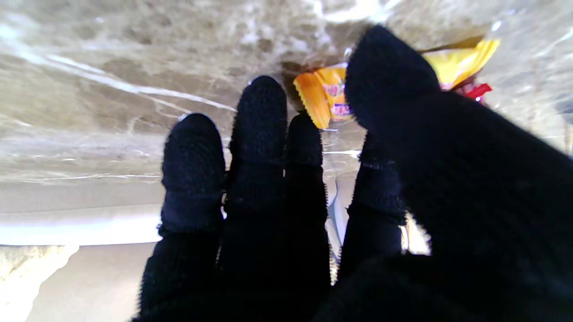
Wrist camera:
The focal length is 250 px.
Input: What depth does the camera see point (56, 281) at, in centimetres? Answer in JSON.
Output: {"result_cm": 31.5}
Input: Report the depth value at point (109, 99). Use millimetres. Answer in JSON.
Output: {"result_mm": 106}
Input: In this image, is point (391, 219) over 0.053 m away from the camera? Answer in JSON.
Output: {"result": true}
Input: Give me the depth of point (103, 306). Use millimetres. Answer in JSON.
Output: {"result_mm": 313}
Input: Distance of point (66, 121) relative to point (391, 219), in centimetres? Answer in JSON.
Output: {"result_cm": 17.2}
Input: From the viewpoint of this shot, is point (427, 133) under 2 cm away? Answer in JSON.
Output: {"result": false}
